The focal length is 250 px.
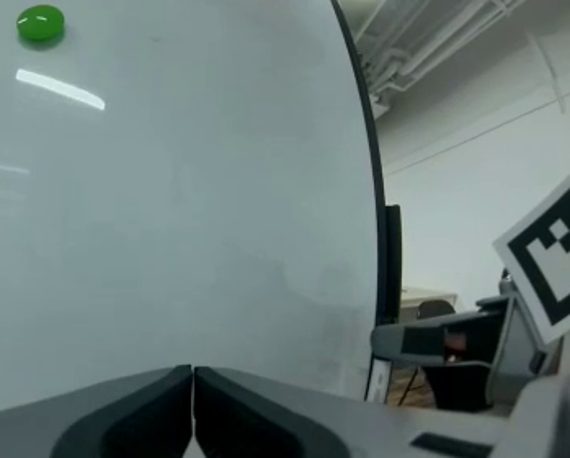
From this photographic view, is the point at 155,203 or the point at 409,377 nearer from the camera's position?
the point at 155,203

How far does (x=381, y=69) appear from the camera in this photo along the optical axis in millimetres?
2749

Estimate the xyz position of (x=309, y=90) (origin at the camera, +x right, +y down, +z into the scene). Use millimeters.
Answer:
(31, -137, 242)

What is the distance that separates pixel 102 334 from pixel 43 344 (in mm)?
32

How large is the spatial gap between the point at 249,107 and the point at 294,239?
109 millimetres

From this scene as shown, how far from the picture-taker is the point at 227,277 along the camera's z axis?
0.509 feet

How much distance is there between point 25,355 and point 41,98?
0.464ft

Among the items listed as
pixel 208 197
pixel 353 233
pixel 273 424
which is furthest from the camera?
pixel 353 233

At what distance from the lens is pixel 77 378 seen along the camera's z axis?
0.274 feet

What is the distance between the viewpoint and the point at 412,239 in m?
3.204

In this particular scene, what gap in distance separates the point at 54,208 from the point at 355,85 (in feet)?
1.167

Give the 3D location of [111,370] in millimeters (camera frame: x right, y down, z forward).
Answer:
(-88, 78, 97)

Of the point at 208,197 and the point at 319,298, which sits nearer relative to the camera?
the point at 208,197

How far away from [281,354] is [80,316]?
148mm

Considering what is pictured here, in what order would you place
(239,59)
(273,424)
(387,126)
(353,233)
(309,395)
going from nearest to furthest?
1. (273,424)
2. (309,395)
3. (239,59)
4. (353,233)
5. (387,126)

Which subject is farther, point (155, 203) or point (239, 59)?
point (239, 59)

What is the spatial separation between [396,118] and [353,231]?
385.8cm

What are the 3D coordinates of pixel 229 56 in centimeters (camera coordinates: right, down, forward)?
(-3.5, -14.0, 17.7)

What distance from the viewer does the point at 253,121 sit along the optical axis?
185 mm

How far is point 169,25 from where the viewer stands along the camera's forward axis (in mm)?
142

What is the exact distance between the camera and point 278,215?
7.53 inches

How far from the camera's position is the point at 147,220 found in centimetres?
12.1

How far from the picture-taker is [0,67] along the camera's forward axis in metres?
0.063
